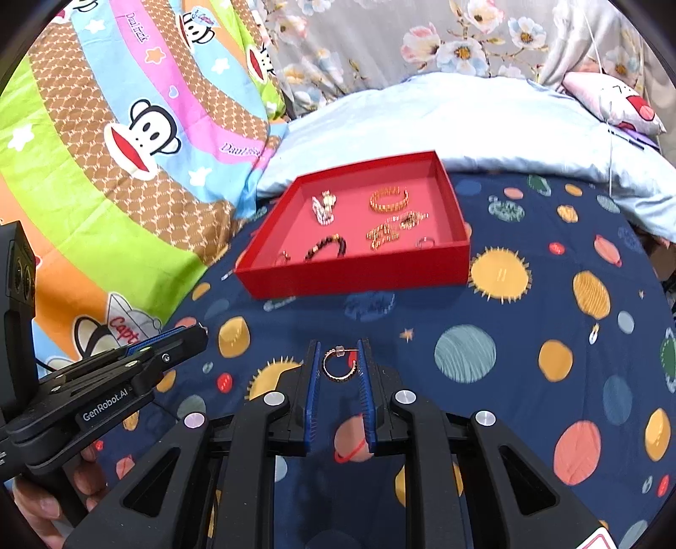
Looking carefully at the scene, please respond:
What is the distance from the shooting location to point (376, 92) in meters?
0.87

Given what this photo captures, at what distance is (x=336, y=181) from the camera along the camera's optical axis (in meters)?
0.42

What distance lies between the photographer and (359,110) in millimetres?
773

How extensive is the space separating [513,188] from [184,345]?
0.43 meters

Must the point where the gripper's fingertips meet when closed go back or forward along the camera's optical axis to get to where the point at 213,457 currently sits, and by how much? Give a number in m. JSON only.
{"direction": "back", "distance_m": 0.073}

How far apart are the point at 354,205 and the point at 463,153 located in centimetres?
19.8

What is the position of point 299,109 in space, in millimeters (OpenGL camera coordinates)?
(-192, 834, -1034)

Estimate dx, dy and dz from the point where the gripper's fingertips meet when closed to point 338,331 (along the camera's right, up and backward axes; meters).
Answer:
(-0.002, -0.006, -0.108)

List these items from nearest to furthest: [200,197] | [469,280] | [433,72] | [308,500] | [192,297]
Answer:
[308,500] → [469,280] → [192,297] → [200,197] → [433,72]

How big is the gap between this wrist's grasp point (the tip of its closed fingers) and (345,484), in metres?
0.10

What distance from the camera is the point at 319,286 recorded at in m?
0.26

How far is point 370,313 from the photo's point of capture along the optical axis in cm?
23.8

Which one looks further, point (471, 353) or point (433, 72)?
point (433, 72)

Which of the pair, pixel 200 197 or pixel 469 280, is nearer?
pixel 469 280

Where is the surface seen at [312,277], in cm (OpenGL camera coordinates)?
(-2.6, 0.7, -25.5)

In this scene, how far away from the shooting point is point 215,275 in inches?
14.97

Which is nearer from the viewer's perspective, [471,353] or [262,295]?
[471,353]

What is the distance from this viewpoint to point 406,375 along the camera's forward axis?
188mm

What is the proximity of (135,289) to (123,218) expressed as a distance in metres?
0.15

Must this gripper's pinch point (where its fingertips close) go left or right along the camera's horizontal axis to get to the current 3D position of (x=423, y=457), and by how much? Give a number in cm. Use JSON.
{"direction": "right", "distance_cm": 1.9}

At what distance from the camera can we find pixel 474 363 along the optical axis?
17.4cm

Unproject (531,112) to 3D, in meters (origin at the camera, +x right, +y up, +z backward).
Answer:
(0.541, 0.485, -0.464)

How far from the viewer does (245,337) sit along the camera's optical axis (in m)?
0.27

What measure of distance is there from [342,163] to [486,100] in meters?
0.61

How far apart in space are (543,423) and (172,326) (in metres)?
0.44

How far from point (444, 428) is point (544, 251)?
0.26 m

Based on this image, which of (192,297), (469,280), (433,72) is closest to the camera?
(469,280)
